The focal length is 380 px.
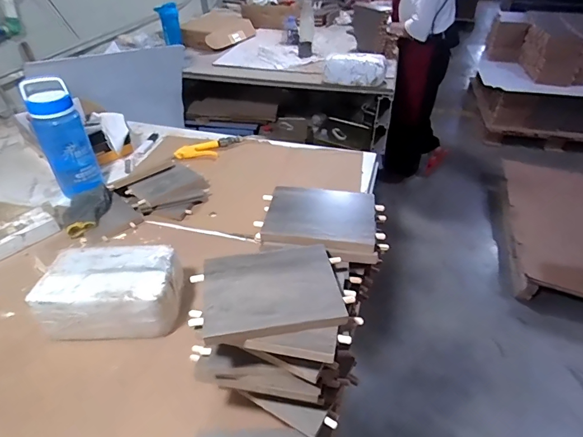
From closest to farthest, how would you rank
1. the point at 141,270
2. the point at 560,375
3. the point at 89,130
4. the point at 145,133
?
the point at 141,270 → the point at 89,130 → the point at 145,133 → the point at 560,375

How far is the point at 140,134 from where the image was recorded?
129.4 cm

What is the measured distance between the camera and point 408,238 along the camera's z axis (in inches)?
85.58

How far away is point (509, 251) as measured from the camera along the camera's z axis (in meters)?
2.092

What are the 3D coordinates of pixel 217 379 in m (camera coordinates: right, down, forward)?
(-0.090, 0.196, 0.465)

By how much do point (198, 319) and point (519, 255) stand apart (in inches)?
80.34

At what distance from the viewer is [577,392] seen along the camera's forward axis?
1.558 meters

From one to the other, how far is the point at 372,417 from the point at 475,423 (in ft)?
1.470

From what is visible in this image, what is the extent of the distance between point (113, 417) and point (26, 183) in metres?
0.837

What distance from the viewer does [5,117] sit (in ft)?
4.315

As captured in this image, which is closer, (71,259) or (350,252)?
(350,252)

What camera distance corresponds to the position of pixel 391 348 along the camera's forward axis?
65.69 inches

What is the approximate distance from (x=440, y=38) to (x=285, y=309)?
216.7 centimetres

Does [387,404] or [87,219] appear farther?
[387,404]

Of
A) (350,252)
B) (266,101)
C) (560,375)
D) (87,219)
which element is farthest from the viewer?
(266,101)

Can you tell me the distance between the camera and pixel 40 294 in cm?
57.8

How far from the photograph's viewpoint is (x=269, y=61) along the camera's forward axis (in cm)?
184.4

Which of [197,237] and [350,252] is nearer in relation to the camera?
[350,252]

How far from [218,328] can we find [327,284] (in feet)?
0.426

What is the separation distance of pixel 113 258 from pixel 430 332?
152.8 cm

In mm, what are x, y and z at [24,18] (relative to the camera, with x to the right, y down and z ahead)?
(-1013, -761, 1448)

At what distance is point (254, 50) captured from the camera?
195.2 centimetres

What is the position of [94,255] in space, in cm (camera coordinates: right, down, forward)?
(-33.2, 6.3, 64.5)
